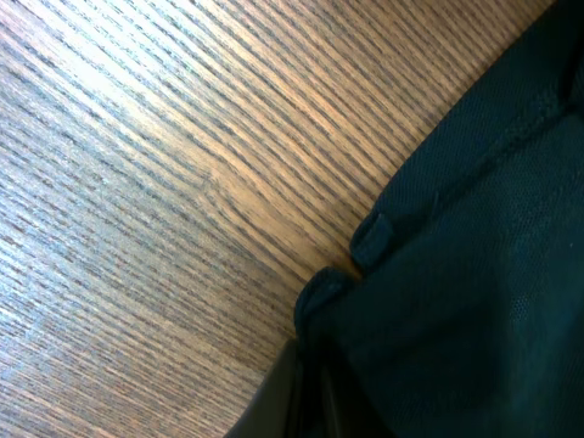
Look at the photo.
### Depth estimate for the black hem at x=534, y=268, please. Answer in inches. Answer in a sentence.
In camera coordinates, the black hem at x=534, y=268 has a depth of 4 inches.

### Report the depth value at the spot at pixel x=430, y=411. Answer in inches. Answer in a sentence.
The spot at pixel x=430, y=411 lies at roughly 4 inches from the camera.

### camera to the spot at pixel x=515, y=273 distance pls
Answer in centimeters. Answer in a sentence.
Measured from the camera, the spot at pixel x=515, y=273 is 10 centimeters away.

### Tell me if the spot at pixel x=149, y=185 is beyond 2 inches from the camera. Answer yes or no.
Yes.

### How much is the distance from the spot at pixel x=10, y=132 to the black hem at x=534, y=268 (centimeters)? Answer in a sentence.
distance from the spot at pixel x=10, y=132 to the black hem at x=534, y=268 is roughly 12 centimeters

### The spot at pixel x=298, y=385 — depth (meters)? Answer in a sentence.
The distance from the camera to the spot at pixel x=298, y=385 is 0.07 meters.

